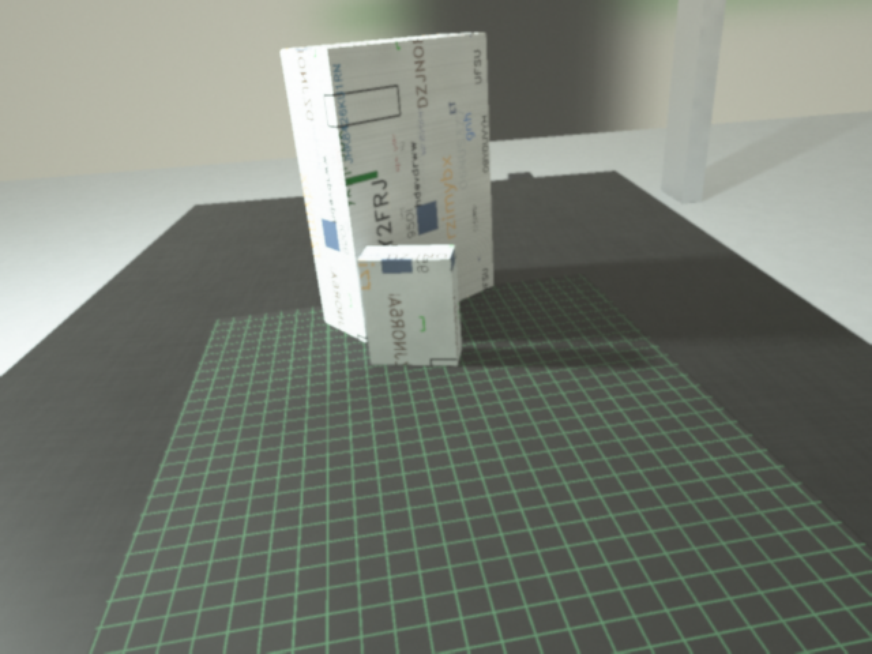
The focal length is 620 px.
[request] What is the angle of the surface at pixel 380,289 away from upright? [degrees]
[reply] 0
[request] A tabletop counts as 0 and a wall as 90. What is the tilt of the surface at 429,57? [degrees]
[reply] 90
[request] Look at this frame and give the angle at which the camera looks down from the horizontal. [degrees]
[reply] 26
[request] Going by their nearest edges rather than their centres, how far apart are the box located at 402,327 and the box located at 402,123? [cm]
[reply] 1.4
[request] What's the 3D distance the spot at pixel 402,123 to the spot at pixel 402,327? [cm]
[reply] 14.6
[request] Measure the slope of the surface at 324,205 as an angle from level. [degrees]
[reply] 90
